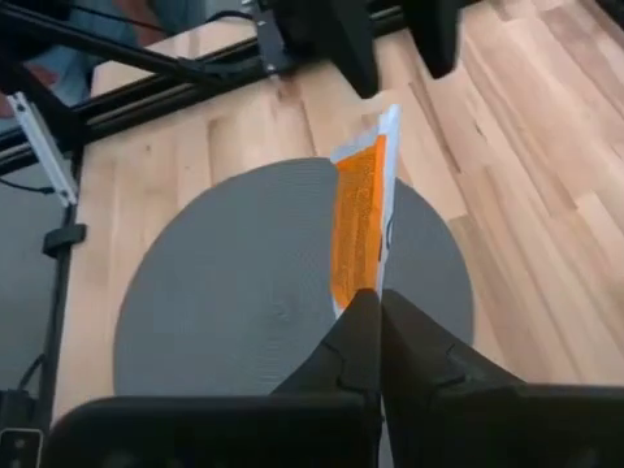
How far does the camera sit from pixel (533, 437) in centimetres? Just the number. -> 3.7
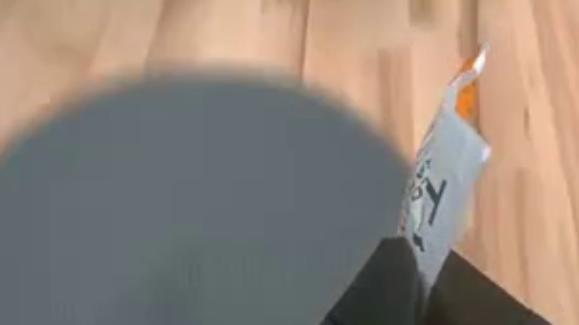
How far does the camera sit from pixel (77, 304) in centimetres? Just the number. -> 42.7
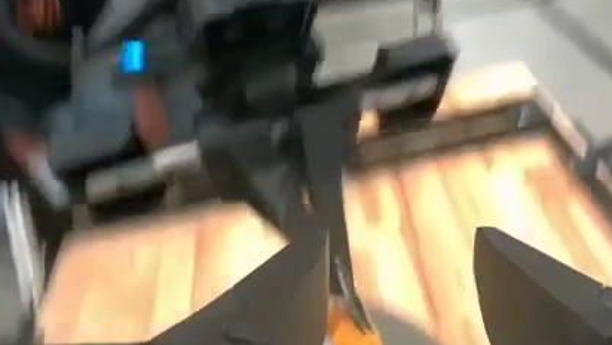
How far does the camera sit from pixel (520, 119) in centimetres? Just the number. -> 69.9
